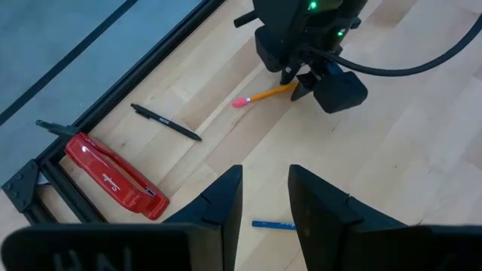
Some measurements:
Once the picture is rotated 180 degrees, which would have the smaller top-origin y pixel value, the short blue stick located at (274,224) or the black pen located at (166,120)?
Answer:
the short blue stick
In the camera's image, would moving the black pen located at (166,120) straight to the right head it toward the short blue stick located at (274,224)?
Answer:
yes
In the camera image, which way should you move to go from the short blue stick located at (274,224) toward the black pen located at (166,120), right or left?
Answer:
left
